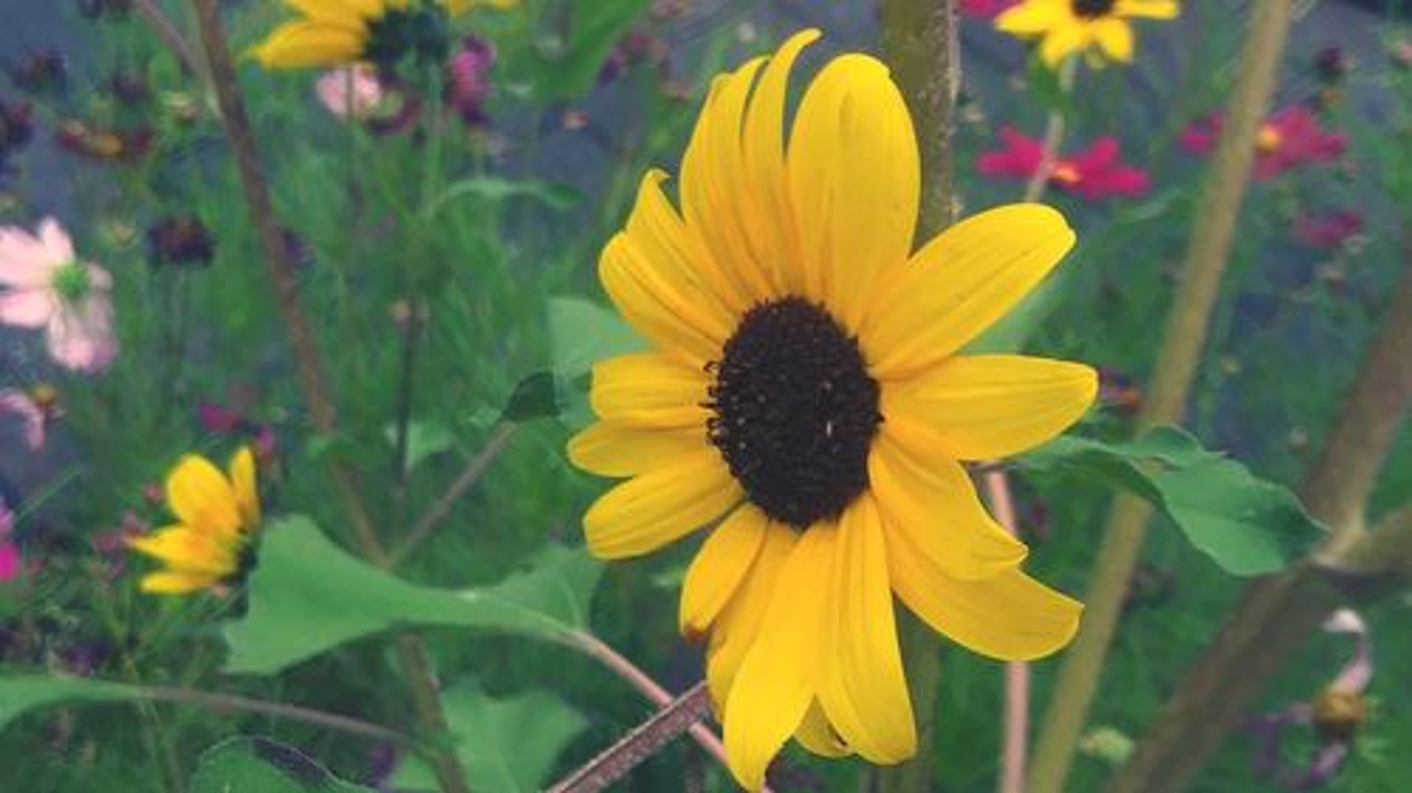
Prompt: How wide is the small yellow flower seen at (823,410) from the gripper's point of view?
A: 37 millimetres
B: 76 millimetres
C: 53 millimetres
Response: B

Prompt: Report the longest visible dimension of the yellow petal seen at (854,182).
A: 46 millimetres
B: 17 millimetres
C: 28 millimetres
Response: C

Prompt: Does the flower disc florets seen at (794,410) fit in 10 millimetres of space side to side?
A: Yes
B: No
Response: B

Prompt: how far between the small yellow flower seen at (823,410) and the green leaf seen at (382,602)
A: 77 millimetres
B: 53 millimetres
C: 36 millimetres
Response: B

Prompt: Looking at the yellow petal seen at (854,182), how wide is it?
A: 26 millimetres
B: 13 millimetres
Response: B

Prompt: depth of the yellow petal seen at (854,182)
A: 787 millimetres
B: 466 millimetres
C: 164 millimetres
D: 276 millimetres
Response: D

